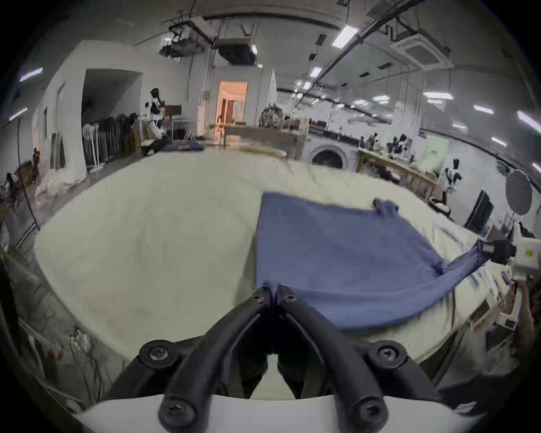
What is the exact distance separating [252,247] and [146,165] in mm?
698

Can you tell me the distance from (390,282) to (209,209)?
1.533ft

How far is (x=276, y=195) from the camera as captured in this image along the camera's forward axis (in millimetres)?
505

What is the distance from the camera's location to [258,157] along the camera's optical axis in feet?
3.096

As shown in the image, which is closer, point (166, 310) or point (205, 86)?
point (166, 310)

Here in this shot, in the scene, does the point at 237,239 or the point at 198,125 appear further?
the point at 198,125

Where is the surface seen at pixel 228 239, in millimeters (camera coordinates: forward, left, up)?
(325, 88, -46)

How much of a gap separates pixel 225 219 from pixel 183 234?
0.108 metres

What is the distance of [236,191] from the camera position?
501mm

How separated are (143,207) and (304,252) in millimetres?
431

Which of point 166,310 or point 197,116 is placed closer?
point 166,310

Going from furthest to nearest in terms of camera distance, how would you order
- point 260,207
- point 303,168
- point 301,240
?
point 303,168, point 260,207, point 301,240

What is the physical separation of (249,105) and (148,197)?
644.9 cm

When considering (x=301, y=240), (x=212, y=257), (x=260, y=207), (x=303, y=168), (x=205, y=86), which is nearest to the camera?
(x=212, y=257)

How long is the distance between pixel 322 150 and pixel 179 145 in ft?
4.307

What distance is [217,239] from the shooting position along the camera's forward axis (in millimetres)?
320

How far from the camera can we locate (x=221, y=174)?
0.607 m

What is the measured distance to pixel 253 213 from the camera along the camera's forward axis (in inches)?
16.33

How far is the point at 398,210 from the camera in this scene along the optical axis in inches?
22.32

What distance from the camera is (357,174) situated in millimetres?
1069

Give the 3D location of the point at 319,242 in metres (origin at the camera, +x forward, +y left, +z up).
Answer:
(0.356, -0.113, -0.057)

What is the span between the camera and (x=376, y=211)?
1.794 ft

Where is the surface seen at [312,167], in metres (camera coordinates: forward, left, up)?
(0.981, -0.269, 0.322)
